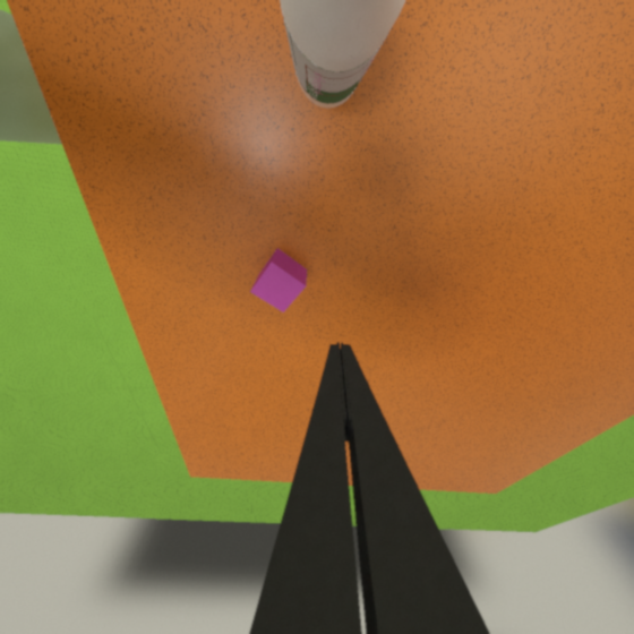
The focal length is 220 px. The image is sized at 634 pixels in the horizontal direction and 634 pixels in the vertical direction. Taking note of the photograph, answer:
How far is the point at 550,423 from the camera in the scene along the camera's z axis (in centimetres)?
39.8

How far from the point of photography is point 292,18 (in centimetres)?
7.3

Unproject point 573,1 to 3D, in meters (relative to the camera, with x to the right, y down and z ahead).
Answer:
(0.149, -0.184, 0.130)

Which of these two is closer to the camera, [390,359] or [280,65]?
[280,65]

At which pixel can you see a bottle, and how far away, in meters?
[335, 43], 0.074 meters

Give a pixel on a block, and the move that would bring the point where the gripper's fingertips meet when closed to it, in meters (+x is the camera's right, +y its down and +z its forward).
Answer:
(280, 281), offset (-0.043, -0.050, 0.078)

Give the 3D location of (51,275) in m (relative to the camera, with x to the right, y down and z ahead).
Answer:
(-1.204, -0.187, 1.015)

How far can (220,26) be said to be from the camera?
0.441 ft

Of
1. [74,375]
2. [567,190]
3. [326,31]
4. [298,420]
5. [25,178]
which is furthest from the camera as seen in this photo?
[74,375]

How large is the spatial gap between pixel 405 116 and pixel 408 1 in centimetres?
5.1

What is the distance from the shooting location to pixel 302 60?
0.311 feet

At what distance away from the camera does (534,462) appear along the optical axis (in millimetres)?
489

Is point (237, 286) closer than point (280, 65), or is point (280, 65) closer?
point (280, 65)

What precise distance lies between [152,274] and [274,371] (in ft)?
0.598

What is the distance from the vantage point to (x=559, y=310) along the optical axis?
25.7 centimetres

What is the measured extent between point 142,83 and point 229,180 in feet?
0.234

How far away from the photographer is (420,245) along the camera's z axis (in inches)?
8.33

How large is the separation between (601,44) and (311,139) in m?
0.188

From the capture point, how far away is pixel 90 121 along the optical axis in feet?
0.521
